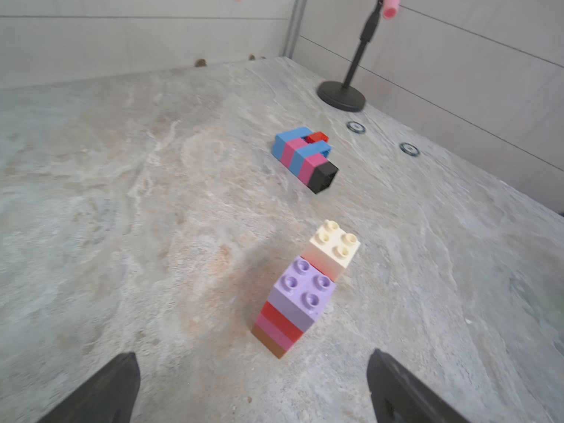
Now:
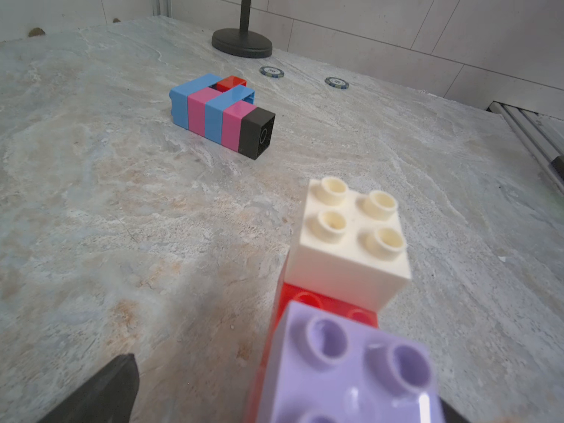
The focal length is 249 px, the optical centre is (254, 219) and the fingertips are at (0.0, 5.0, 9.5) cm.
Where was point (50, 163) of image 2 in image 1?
[201, 161]
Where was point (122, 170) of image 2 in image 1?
[236, 177]
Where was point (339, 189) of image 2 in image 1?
[334, 228]
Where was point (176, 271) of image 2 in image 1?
[252, 241]
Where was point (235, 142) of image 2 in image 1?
[306, 179]
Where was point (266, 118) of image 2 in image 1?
[331, 171]
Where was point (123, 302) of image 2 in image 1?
[225, 245]
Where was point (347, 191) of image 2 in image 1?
[337, 229]
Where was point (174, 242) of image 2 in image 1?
[254, 227]
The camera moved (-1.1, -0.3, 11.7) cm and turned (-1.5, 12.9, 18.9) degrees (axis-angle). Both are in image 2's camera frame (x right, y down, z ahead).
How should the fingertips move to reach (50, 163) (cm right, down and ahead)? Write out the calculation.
In image 1: (201, 161)
Lens distortion: small
Without the rotation = (201, 161) rotated by (1.5, -12.9, -18.9) degrees = (120, 181)
Disparity in x = 120 - 50 = 70 px
Pixels from centre = 120 - 254 = -134 px
Depth = (focal length × move right - pixels from centre × move ahead) / disparity = (249 × (-1.1) - (-134) × 11.7) / 70 = (-273.9 - (-1567.8)) / 70 = 1293.9 / 70 = 18.5 cm
Right of the camera ≈ -15.1 cm
Down from the camera ≈ -4.0 cm
From the fingertips = (right, down, depth) - fingertips = (-15.1, -4.0, 18.5) - (0.0, 5.0, 9.5) = (-15.1, -9.0, 9.0) cm
If I closed now, would that point be between the fingertips? no
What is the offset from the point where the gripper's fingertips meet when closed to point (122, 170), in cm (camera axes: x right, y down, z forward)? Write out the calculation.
In image 1: (236, 177)
Lens distortion: small
Without the rotation = (236, 177) rotated by (1.5, -12.9, -18.9) degrees = (164, 186)
Disparity in x = 164 - 122 = 42 px
Pixels from centre = 164 - 254 = -90 px
Depth = (focal length × move right - pixels from centre × move ahead) / disparity = (249 × (-1.1) - (-90) × 11.7) / 42 = (-273.9 - (-1053)) / 42 = 779.1 / 42 = 18.6 cm
Right of the camera = (x - centre x) × depth / focal length = (122 - 254) × 18.6 / 249 = -9.9 cm
Down from the camera = (y - centre y) × depth / focal length = (170 - 219) × 18.6 / 249 = -3.7 cm
From the fingertips = (right, down, depth) - fingertips = (-9.9, -3.7, 18.6) - (0.0, 5.0, 9.5) = (-9.9, -8.7, 9.1) cm
If I closed now, would that point be between the fingertips? no
